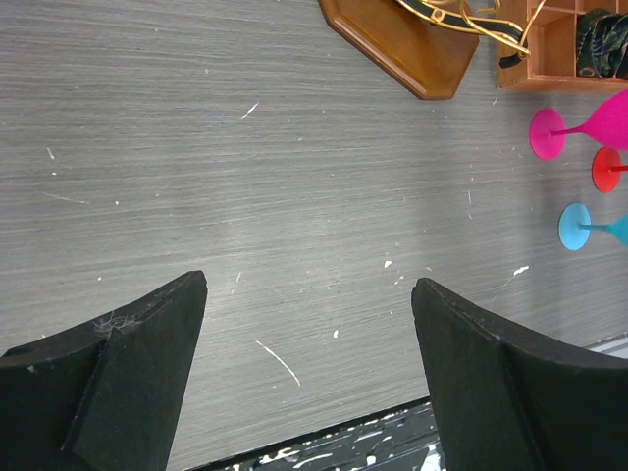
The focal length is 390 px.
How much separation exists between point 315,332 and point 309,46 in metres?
0.32

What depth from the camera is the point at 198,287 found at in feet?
0.47

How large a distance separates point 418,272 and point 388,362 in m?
0.12

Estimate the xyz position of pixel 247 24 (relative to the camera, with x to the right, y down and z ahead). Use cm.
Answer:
(-6.8, -21.8, 39.1)

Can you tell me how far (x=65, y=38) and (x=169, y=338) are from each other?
0.35m

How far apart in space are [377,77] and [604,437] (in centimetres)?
45.3

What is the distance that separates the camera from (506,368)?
7.8cm

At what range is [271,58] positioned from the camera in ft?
1.32

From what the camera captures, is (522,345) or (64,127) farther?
(64,127)

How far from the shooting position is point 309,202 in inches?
17.05

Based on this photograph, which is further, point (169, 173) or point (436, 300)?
point (169, 173)

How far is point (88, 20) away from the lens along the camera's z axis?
1.112ft

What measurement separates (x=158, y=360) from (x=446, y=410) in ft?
0.28

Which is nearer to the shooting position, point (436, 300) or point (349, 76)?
point (436, 300)

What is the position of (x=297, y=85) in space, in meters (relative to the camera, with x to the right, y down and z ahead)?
(-0.018, -0.164, 0.416)

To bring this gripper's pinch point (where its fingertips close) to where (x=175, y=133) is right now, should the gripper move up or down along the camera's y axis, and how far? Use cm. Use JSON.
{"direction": "up", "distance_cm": 11.8}

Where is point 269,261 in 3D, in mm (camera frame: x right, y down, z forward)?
(-49, 26, 421)

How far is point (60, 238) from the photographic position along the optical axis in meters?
0.34

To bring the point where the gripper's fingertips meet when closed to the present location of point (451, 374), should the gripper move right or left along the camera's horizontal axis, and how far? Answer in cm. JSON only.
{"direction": "right", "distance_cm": 4.1}

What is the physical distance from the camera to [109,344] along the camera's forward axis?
0.08 m

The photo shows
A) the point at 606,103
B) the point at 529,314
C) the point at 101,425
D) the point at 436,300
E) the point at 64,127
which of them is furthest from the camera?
the point at 529,314

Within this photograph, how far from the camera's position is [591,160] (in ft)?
2.00

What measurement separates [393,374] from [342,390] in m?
0.07

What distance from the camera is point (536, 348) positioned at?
0.08m

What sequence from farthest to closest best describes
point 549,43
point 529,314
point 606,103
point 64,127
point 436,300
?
point 529,314 → point 549,43 → point 606,103 → point 64,127 → point 436,300

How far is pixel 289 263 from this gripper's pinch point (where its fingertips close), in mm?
282

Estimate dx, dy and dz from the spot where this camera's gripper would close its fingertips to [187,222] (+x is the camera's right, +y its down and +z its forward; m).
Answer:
(-0.125, -0.032, 0.236)
